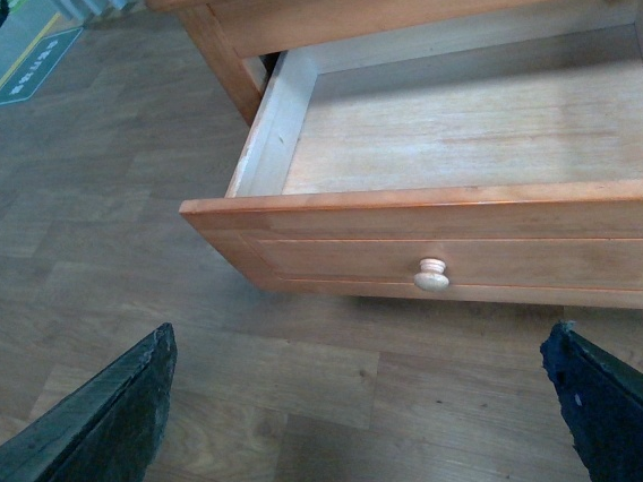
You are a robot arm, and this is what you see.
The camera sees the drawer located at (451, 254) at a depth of 31.6 centimeters.
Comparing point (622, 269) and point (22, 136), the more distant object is point (22, 136).
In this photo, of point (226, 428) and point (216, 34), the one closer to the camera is point (216, 34).
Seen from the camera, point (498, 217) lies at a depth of 26.9 centimeters.
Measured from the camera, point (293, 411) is 65.5 centimeters away.
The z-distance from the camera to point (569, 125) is 39.0 centimeters.
